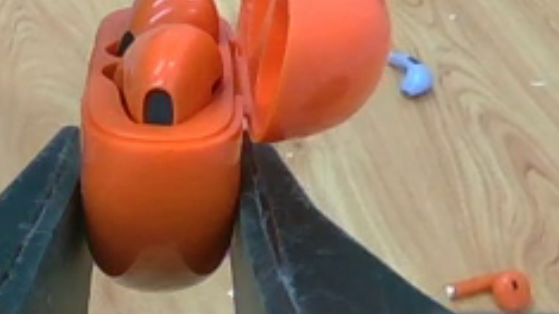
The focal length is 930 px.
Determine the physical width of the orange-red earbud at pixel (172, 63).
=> 1.3 cm
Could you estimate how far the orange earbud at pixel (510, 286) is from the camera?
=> Looks like 37.8 cm.
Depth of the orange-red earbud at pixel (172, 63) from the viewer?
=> About 11.4 cm.
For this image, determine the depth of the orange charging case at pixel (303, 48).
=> Maybe 10.7 cm.
